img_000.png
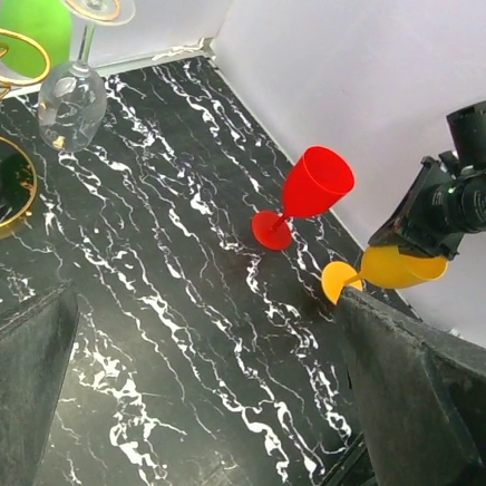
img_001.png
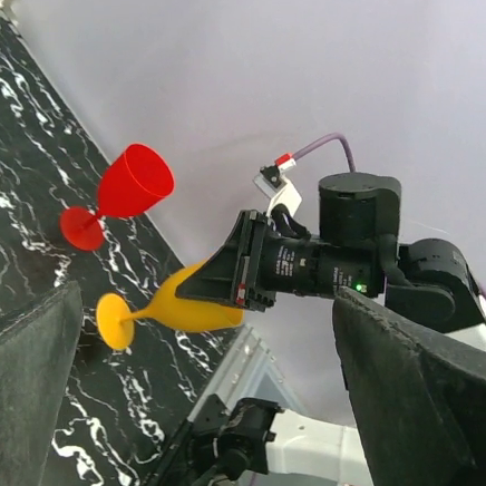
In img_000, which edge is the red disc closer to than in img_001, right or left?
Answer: right
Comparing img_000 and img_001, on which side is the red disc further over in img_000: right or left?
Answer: right
